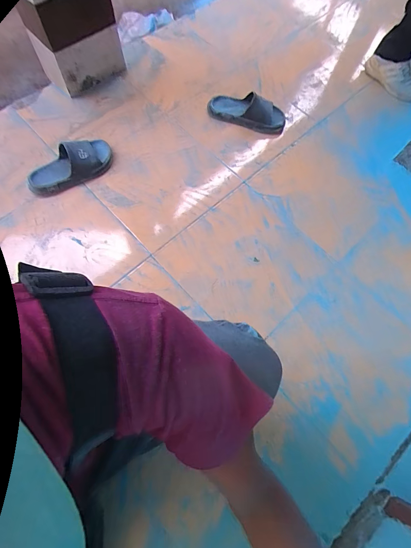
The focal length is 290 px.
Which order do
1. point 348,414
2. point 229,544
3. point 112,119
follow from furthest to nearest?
point 112,119, point 348,414, point 229,544

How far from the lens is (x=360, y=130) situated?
1144mm

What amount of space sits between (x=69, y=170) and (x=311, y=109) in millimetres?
956

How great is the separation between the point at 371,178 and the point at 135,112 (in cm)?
90.8

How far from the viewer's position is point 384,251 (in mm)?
950

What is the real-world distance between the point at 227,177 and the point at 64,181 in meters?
0.544

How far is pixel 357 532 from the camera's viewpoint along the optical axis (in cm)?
62.9

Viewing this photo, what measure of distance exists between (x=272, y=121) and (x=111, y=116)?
1.967ft

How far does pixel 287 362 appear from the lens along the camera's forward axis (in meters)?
0.788

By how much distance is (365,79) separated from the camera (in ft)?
4.042

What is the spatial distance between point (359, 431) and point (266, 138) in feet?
3.221

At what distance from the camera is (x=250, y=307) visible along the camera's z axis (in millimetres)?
842

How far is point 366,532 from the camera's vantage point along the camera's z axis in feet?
2.021

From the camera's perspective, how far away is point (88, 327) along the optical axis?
0.679 ft

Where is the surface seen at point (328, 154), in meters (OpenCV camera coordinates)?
(0.455, -0.443, 1.091)

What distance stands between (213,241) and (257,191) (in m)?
0.249

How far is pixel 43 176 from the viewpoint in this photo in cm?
96.5

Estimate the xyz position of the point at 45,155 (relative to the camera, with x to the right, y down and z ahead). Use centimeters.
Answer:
(-55.8, -41.3, 102.4)

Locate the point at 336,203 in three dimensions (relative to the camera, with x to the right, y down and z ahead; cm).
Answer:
(44.2, -23.9, 99.4)

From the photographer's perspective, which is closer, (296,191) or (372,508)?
(372,508)

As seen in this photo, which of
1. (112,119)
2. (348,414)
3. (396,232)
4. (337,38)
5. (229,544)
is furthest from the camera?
(337,38)

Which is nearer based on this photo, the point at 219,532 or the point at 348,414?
the point at 219,532
